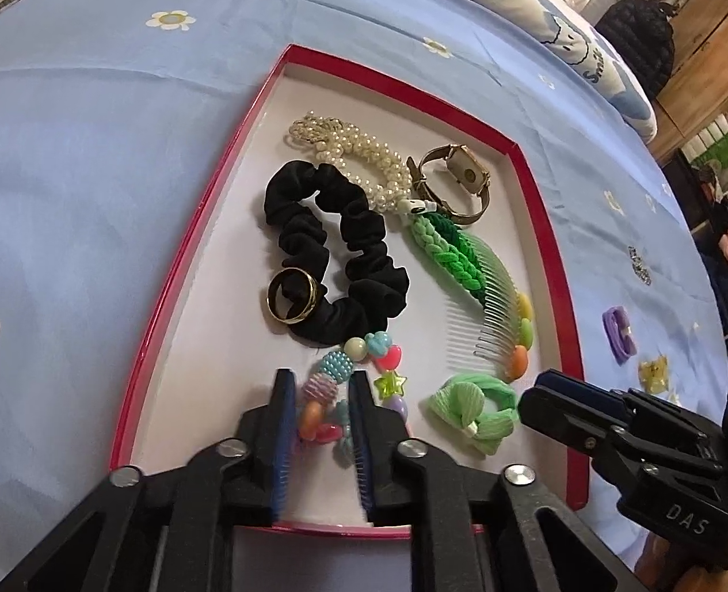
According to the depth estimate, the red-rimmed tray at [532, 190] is 25 centimetres from the camera.
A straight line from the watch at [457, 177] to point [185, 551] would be 26 centimetres long.
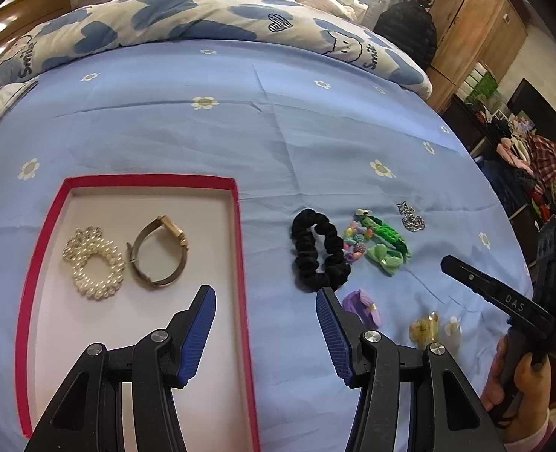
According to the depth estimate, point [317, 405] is 16 centimetres from the camera.
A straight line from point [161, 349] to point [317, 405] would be 16 centimetres long.
